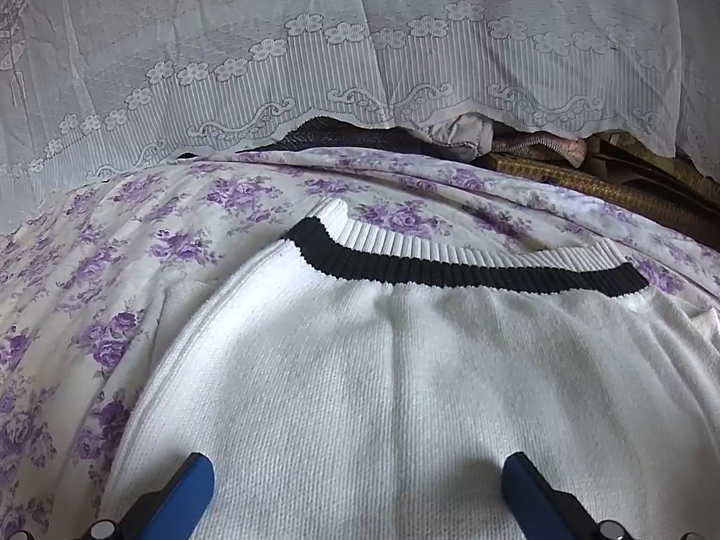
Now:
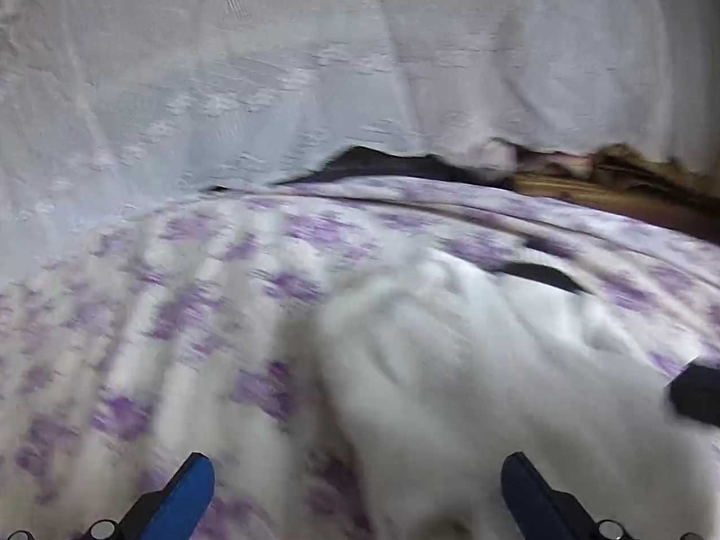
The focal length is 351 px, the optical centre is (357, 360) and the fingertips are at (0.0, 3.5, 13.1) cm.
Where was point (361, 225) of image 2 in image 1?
[283, 191]
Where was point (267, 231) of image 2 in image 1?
[191, 194]
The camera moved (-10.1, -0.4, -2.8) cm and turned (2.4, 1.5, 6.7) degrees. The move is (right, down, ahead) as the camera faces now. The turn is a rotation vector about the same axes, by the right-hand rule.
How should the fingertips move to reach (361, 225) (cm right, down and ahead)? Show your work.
Match in image 1: (283, 191)
Lens distortion: too large to triangulate
Depth: about 33.7 cm
Right of the camera: about 0.5 cm
Down from the camera: about -13.6 cm
From the fingertips = (right, down, depth) - fingertips = (0.5, -13.6, 33.7) - (0.0, 3.5, 13.1) = (0.5, -17.1, 20.6) cm
Between the fingers? no
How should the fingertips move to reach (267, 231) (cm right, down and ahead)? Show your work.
Match in image 1: (191, 194)
Lens distortion: too large to triangulate
Depth: about 32.5 cm
Right of the camera: about -8.9 cm
Down from the camera: about -12.9 cm
From the fingertips = (right, down, depth) - fingertips = (-8.9, -12.9, 32.5) - (0.0, 3.5, 13.1) = (-8.9, -16.4, 19.4) cm
Between the fingers? no
